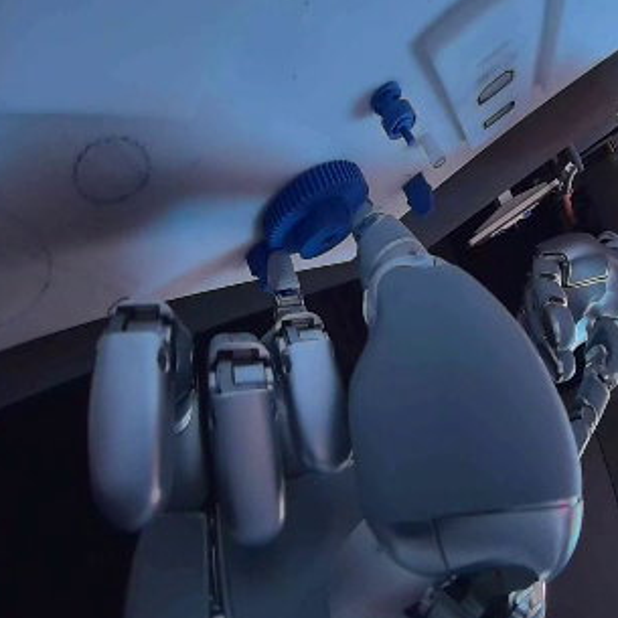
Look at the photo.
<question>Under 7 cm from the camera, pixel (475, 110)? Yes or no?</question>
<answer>no</answer>
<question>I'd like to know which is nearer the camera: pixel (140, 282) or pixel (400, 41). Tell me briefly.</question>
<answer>In the depth comparison of pixel (140, 282) and pixel (400, 41), the closer one is pixel (400, 41).</answer>
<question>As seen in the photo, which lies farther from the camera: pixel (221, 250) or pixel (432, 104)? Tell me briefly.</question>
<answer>Comparing pixel (432, 104) and pixel (221, 250), the more distant object is pixel (221, 250).</answer>
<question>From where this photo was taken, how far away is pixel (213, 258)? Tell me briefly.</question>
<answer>In camera coordinates, pixel (213, 258) has a depth of 14.5 cm.</answer>
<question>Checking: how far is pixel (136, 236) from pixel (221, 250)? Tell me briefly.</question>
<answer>The Euclidean distance from pixel (136, 236) to pixel (221, 250) measures 5.1 cm.</answer>
